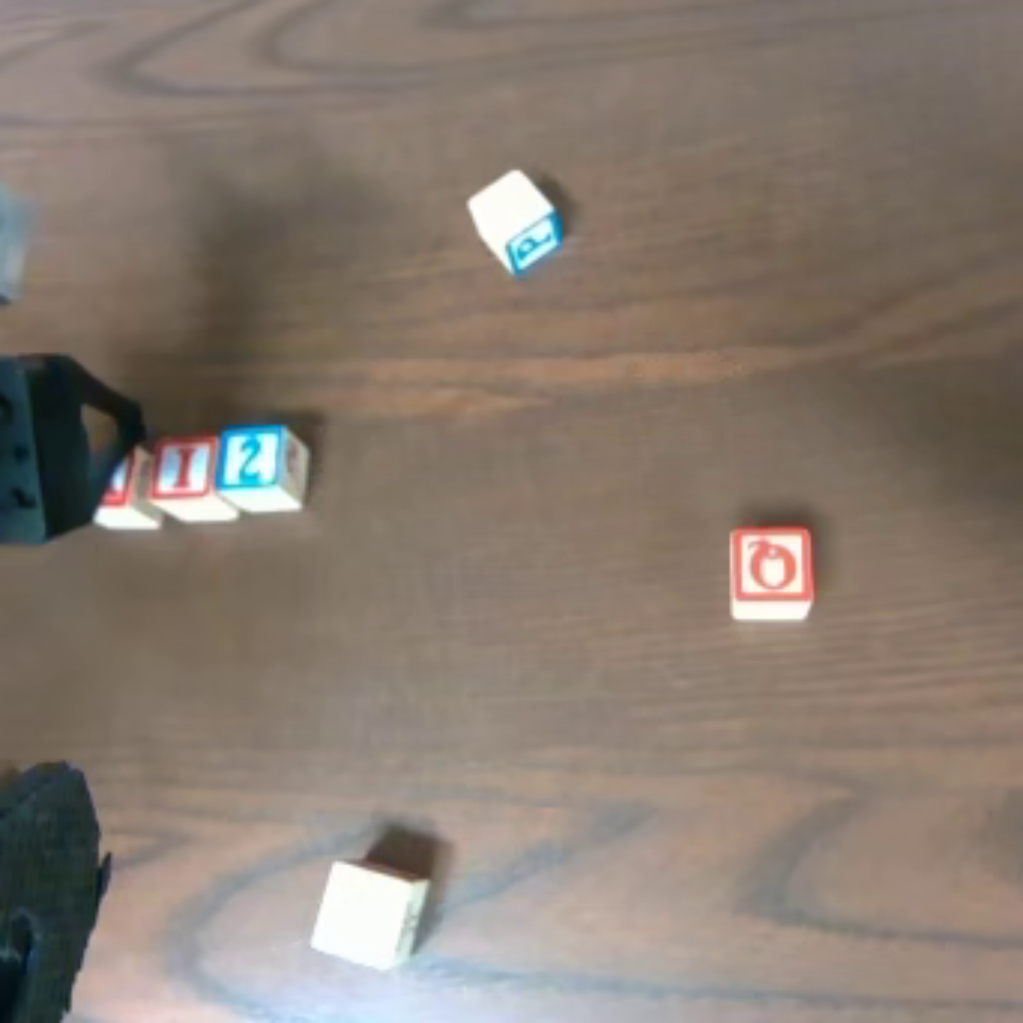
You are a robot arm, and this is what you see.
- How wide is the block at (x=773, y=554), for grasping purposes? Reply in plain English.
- The width across the block at (x=773, y=554) works out to 3.1 cm.
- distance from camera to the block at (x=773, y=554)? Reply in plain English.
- The depth of the block at (x=773, y=554) is 37.7 cm.
